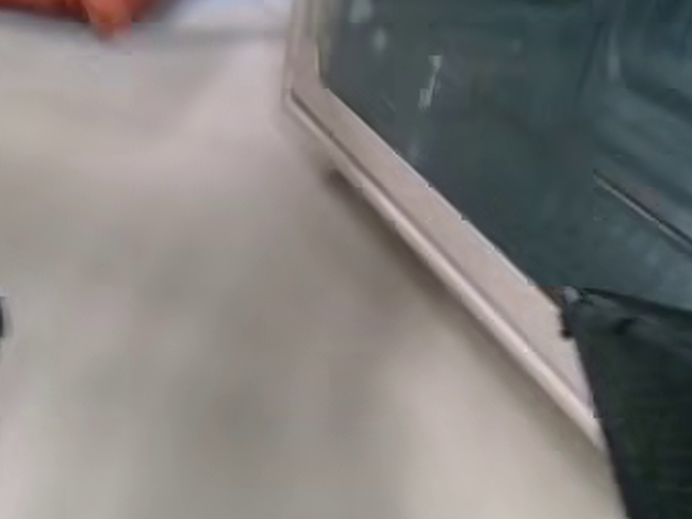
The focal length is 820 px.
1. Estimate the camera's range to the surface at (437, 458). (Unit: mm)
About 269 mm from the camera.
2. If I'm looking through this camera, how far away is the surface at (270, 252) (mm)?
Maybe 358 mm.
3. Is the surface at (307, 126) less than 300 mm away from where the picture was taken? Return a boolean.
False
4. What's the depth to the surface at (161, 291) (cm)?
The surface at (161, 291) sits about 32.3 cm away.
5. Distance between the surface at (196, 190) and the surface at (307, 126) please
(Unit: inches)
About 2.5 in, straight-line.
